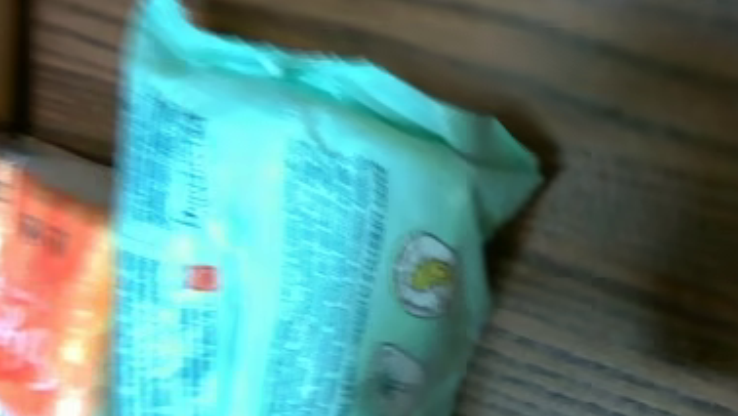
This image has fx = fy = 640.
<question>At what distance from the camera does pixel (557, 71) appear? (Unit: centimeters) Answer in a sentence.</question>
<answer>The camera sees pixel (557, 71) at a depth of 10.7 centimeters.</answer>
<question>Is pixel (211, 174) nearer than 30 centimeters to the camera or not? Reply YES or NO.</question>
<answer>YES</answer>
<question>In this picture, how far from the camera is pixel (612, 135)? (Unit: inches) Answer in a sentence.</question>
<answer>The range from the camera to pixel (612, 135) is 4.1 inches.</answer>
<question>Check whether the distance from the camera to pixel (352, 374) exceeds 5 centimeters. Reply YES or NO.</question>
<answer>YES</answer>
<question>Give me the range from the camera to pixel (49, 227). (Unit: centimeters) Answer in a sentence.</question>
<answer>The distance between the lens and pixel (49, 227) is 13.1 centimeters.</answer>
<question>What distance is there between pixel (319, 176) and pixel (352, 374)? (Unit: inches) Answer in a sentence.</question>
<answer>The estimated distance from pixel (352, 374) to pixel (319, 176) is 1.3 inches.</answer>
